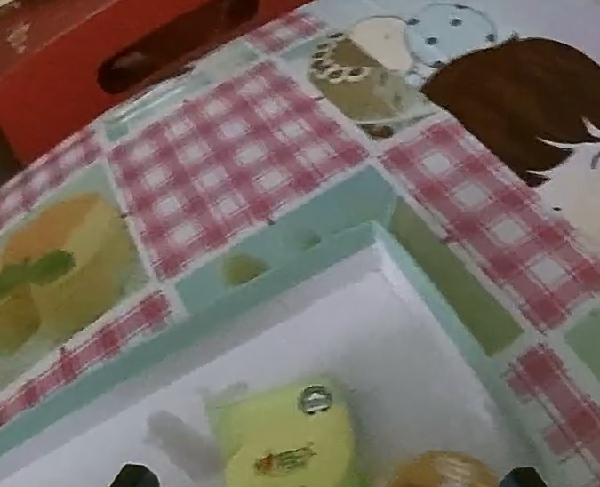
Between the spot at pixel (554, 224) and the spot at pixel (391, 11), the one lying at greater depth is the spot at pixel (391, 11).
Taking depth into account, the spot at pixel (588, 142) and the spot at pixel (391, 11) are 16.9 centimetres apart.
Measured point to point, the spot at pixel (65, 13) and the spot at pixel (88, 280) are 28.5 centimetres apart.
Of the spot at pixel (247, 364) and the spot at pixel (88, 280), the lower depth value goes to the spot at pixel (247, 364).
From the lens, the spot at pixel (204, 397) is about 21.5 centimetres away.
